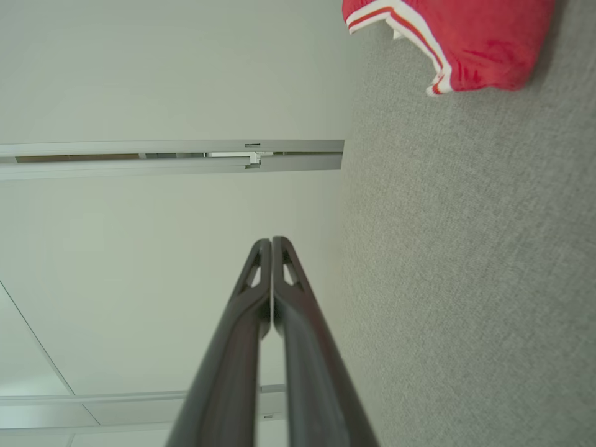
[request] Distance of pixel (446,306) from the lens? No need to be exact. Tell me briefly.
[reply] About 8 inches from the camera.
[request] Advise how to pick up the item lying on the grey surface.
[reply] Pinch a fold of the fabric and lift gently
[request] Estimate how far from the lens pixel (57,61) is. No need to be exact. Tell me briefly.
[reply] Close to 21 inches.
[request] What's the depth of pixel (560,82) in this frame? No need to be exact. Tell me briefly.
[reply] Approximately 5 inches.
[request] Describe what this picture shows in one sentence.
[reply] A gripper points toward a grey speckled surface with a red, white-trimmed piece of fabric lying on it, next to pale panels.
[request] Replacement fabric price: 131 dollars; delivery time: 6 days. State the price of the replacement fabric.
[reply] The replacement fabric costs 131 dollars.
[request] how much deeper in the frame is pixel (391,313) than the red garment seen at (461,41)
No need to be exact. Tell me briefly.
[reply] Roughly 5 inches.
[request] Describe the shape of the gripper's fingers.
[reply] Long and narrow, tapering toward the tips
